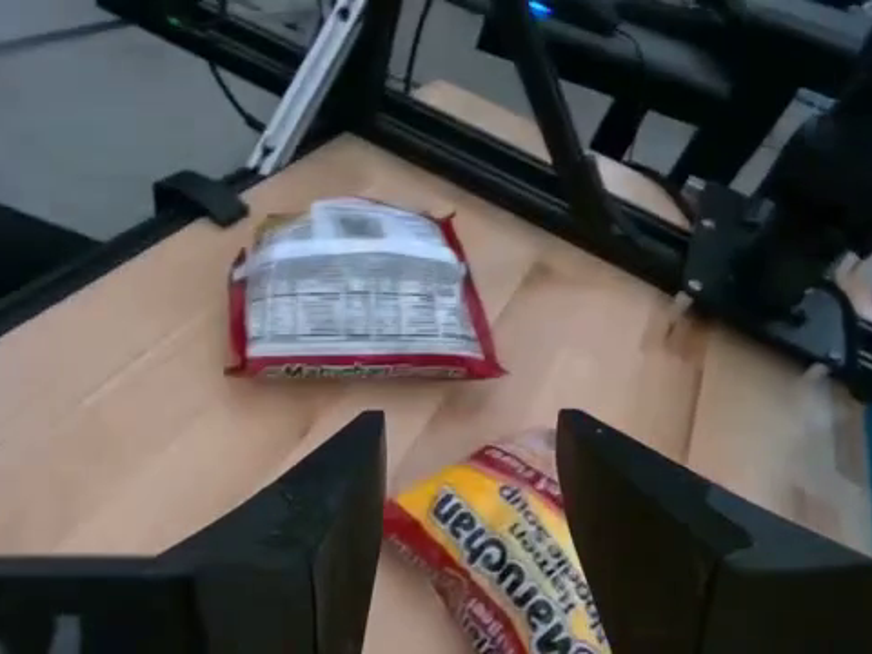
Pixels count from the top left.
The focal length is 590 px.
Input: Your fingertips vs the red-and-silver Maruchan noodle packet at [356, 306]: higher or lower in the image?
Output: lower
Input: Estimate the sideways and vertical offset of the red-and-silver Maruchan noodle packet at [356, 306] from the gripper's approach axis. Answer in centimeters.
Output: left: 5 cm and down: 4 cm
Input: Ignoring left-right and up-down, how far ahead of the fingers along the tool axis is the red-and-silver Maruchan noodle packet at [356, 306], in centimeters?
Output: about 19 cm
